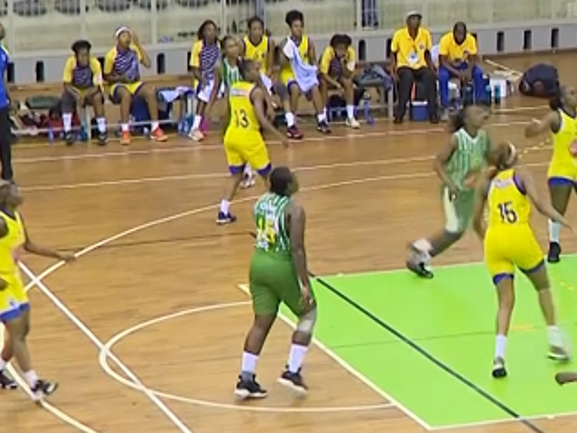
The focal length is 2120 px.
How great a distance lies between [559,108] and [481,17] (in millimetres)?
11804

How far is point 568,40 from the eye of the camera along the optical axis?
30.7m

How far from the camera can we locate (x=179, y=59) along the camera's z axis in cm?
2837

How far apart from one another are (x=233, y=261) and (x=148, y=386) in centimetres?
377

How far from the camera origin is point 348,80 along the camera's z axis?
2572cm

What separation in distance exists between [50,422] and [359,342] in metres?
2.95

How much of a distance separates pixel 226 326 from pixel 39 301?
1902mm

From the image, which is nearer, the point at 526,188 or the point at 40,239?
the point at 526,188

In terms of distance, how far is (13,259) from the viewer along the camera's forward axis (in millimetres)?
15356

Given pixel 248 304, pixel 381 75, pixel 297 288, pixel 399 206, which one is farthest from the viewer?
pixel 381 75

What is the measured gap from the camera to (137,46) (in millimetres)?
24607

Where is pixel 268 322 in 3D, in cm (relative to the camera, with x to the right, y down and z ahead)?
(-14, 77, 1539)

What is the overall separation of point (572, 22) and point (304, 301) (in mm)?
16058

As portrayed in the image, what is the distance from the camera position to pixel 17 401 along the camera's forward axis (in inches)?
623

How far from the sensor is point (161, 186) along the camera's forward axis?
22.8m

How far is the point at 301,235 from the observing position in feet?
49.4

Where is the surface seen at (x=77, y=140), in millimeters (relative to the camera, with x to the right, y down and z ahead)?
(-2513, -899, 25242)

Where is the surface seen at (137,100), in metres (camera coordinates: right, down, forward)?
(-1.82, -1.39, 25.50)

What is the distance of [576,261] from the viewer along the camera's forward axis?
19.5 meters

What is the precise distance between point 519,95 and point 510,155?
11949 mm

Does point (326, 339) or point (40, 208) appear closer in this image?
point (326, 339)

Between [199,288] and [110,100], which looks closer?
[199,288]

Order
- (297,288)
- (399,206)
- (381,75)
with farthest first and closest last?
(381,75) → (399,206) → (297,288)
